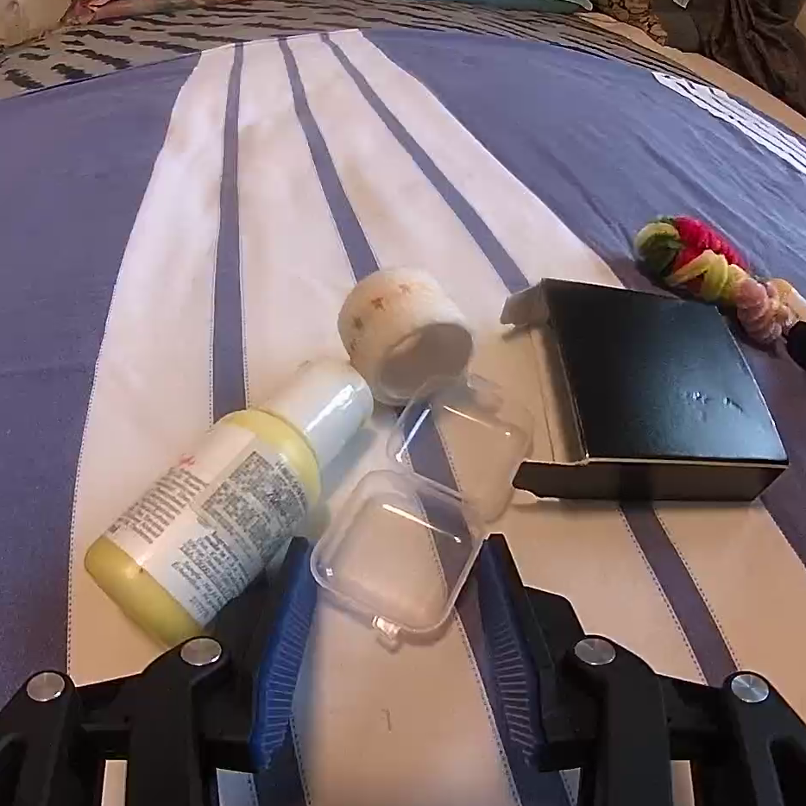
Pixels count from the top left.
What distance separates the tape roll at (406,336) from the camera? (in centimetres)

13.5cm

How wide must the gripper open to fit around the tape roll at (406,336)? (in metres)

0.032m

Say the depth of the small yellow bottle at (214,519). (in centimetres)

9.9cm

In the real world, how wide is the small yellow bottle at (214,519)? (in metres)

0.028m

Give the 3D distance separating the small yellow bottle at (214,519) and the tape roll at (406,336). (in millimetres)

66mm

